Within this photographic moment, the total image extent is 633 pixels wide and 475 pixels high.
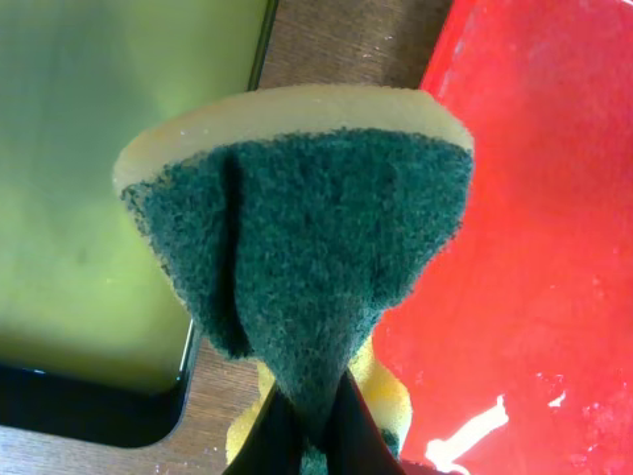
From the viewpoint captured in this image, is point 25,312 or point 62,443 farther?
point 62,443

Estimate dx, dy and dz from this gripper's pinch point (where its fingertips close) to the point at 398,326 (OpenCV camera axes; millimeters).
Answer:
(46, 16, 144)

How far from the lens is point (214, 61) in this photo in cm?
20.0

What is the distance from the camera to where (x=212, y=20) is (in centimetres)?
19.6

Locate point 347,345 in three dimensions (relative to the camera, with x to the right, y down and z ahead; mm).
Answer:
(5, 18, 74)

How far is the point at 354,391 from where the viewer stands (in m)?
0.079

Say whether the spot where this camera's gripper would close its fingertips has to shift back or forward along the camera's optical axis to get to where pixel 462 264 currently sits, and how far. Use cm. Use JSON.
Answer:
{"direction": "forward", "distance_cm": 13.8}

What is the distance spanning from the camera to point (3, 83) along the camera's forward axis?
0.197 metres

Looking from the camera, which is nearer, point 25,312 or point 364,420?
point 364,420

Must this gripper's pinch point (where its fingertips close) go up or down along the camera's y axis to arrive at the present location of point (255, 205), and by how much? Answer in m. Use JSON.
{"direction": "up", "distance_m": 0.038}

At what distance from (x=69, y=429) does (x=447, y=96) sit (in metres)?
0.244

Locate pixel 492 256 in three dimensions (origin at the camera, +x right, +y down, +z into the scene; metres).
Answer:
(0.096, 0.010, 0.233)

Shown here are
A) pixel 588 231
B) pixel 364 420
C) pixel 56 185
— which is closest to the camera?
pixel 364 420

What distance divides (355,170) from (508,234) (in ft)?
0.647

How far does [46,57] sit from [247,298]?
193 mm

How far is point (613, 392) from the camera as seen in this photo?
257 mm

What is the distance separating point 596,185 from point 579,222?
2.1 centimetres

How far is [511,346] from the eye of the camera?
0.806 ft

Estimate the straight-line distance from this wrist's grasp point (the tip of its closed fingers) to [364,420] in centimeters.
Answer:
2.8

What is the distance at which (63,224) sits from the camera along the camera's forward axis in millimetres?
212

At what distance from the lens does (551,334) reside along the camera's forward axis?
246 millimetres

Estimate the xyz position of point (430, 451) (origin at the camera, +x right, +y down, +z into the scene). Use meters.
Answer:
(0.069, 0.130, 0.258)

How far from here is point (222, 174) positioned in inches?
2.33

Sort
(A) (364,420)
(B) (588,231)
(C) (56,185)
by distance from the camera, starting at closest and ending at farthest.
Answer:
1. (A) (364,420)
2. (C) (56,185)
3. (B) (588,231)

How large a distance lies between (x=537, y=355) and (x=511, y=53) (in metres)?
0.168

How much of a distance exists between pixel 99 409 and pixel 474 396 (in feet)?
0.678

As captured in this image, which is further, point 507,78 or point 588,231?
point 588,231
